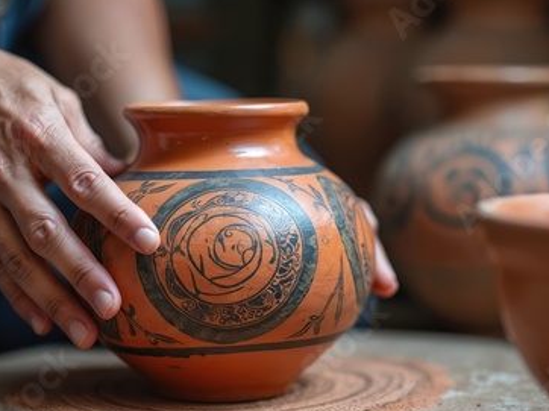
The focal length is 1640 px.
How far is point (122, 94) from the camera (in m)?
1.194
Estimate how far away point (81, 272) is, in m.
0.913
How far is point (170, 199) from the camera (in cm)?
92.8
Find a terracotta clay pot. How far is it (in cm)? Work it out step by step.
Position in the image: (232, 252)
Edges: (226, 401), (235, 100)
Size in the image = sqrt((235 - 226)**2 + (401 - 100)**2) = 301 px
Actual size ~ 17.0 cm
Distance = focal length * actual size / size in the image = 1640 * 17.0 / 301 = 92.6 cm
